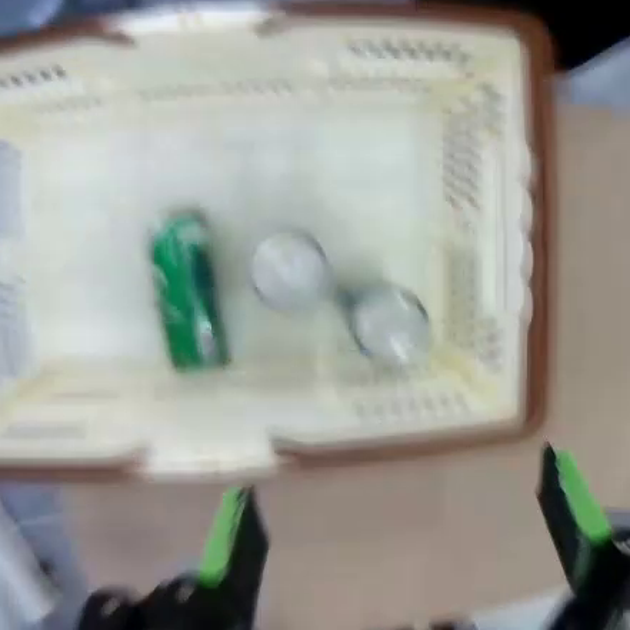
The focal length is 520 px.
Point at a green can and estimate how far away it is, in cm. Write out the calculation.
Location: (186, 292)
Edge pixels: (174, 213), (199, 369)
Span in the image = sqrt((199 - 174)^2 + (369 - 213)^2) = 158 px
Actual span ≈ 12.3 cm
Depth = focal length * actual span / span in the image = 520 * 12.3 / 158 = 40.5 cm
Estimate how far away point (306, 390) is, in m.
0.376
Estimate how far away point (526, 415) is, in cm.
28.6
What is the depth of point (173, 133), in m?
0.406
